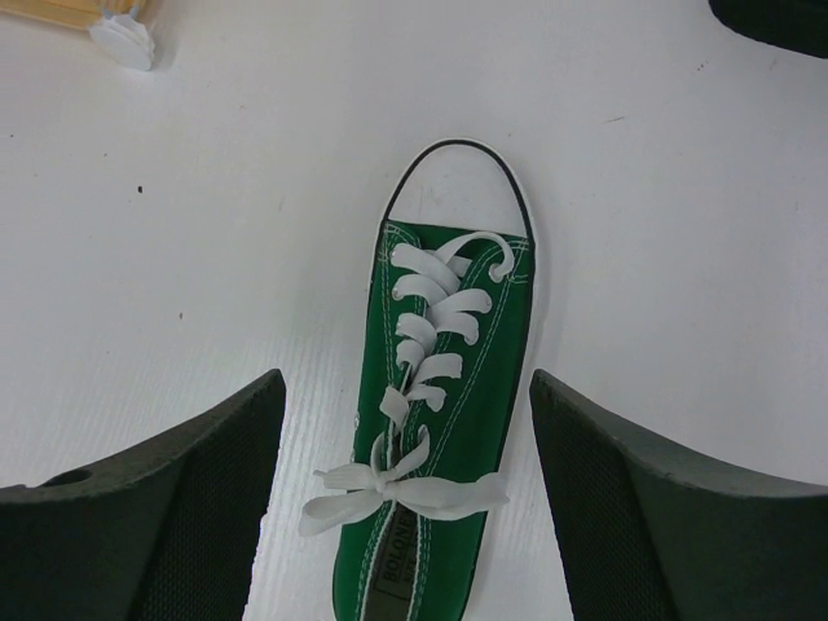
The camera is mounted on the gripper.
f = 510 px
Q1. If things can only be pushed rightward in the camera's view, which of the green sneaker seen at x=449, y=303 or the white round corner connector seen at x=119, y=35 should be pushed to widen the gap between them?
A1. the green sneaker

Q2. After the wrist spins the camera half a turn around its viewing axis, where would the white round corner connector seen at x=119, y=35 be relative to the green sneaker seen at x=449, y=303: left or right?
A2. right

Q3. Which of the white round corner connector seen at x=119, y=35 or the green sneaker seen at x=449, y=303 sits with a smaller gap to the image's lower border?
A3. the green sneaker

